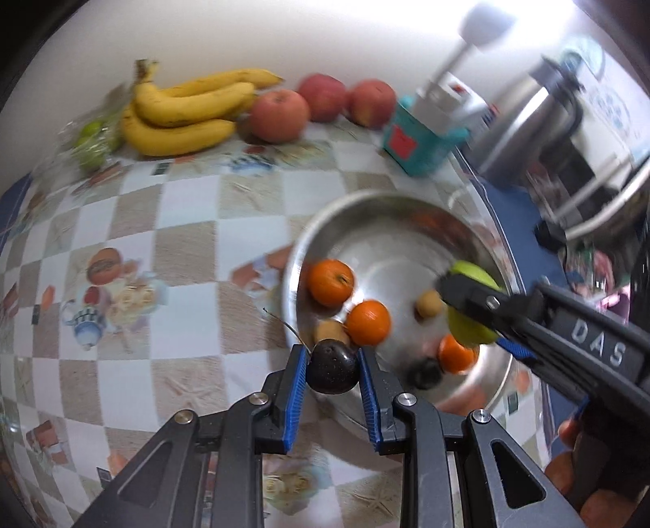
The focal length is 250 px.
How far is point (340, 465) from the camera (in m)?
0.159
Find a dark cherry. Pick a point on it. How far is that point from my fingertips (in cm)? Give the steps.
Where the fingertips would meet: at (328, 350), depth: about 13.1 cm
Dark cherry: at (332, 367), depth: about 10.6 cm
Ahead = object depth - fingertip depth = 10.6 - 13.1 = -2.5 cm
Right of the fingertips: about 0.2 cm
Down from the fingertips: about 0.1 cm
Straight-line distance = sqrt(ahead^2 + right^2 + down^2) = sqrt((-2.5)^2 + 0.2^2 + 0.1^2) = 2.5 cm
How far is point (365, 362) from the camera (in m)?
0.103
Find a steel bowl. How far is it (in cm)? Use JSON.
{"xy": [398, 243], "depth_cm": 23.9}
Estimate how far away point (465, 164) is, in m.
0.336
